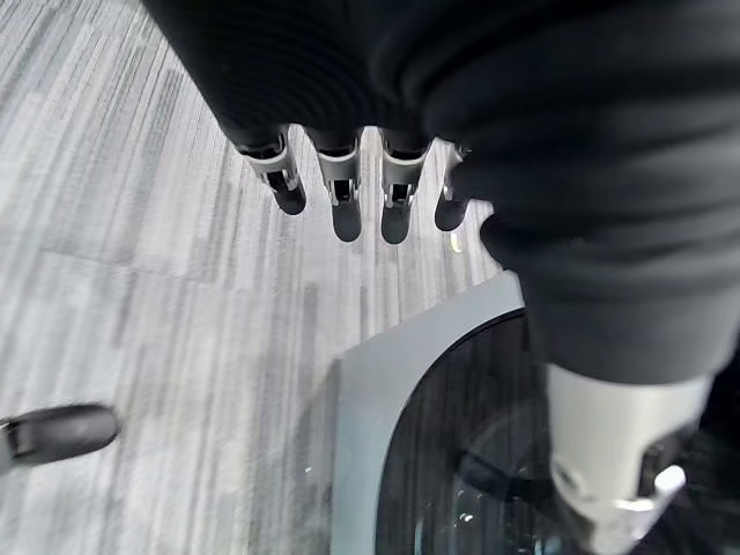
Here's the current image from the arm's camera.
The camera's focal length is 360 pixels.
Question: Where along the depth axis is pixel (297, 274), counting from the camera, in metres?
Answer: 0.674 m

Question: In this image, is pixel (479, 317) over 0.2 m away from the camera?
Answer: yes

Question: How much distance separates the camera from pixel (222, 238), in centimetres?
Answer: 62.7 cm

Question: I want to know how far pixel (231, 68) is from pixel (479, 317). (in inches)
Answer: 12.9 in

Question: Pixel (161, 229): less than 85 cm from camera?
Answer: yes

